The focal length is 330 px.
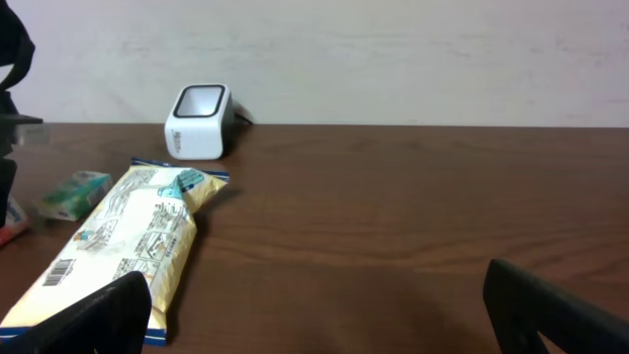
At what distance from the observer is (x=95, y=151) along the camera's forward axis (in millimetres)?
543

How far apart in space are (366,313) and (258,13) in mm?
467

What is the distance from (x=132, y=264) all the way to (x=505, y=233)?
36.4 cm

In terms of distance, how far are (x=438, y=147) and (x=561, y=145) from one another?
194mm

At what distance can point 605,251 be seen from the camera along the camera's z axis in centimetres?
32.5

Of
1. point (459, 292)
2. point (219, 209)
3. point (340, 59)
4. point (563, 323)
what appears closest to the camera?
point (563, 323)

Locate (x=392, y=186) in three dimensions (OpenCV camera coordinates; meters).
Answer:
(0.102, 0.013, 0.431)

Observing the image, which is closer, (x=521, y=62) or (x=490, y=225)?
(x=490, y=225)

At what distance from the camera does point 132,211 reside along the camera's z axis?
0.320m

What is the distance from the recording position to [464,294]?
28.5 cm

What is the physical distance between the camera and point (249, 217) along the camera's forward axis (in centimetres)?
38.3

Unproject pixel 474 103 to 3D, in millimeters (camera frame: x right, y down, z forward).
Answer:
(276, -126, 566)

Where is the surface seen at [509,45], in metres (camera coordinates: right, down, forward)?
(0.304, -0.206, 0.512)

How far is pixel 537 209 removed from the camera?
383mm

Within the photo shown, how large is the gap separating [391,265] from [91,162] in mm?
483

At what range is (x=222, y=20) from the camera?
53.0 centimetres

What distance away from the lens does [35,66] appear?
1.971ft

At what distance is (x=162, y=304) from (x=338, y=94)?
0.435 meters

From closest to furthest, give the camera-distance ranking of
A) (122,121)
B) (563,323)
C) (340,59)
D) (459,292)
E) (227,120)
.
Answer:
(563,323) → (459,292) → (227,120) → (340,59) → (122,121)

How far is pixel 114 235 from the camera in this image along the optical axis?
0.987 feet

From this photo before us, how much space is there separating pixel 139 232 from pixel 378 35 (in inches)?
17.37

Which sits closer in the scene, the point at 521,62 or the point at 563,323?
the point at 563,323

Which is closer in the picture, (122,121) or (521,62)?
(521,62)
